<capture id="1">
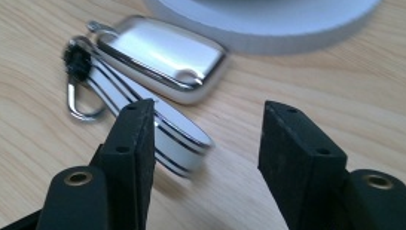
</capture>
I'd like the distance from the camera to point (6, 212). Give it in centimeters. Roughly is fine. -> 13 centimeters.
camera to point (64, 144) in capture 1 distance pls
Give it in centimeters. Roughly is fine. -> 15 centimeters.
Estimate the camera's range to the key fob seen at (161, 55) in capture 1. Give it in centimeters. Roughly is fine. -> 17 centimeters.
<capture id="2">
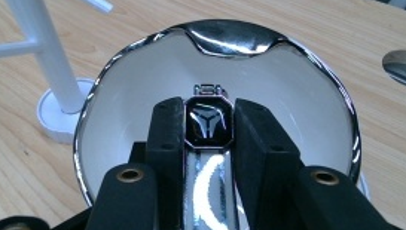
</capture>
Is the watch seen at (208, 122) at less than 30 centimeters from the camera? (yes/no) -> Yes.
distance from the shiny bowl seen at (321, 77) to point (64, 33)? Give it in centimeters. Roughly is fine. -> 28 centimeters.
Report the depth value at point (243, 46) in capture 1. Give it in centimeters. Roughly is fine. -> 18 centimeters.
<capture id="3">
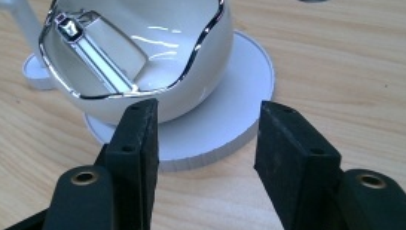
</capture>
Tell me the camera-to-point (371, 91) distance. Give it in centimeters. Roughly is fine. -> 27 centimeters.
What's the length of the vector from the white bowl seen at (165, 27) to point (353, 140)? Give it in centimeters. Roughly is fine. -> 17 centimeters.
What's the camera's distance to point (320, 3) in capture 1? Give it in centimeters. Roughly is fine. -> 19 centimeters.
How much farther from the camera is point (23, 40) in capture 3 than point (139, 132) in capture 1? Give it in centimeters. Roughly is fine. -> 30 centimeters.
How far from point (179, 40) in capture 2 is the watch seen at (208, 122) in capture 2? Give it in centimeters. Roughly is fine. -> 7 centimeters.
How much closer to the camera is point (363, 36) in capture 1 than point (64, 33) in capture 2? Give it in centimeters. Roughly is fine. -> 13 centimeters.
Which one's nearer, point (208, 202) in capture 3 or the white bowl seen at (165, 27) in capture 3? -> Point (208, 202) in capture 3.
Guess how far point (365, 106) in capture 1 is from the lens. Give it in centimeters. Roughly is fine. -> 17 centimeters.
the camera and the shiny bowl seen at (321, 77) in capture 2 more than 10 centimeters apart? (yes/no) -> Yes.
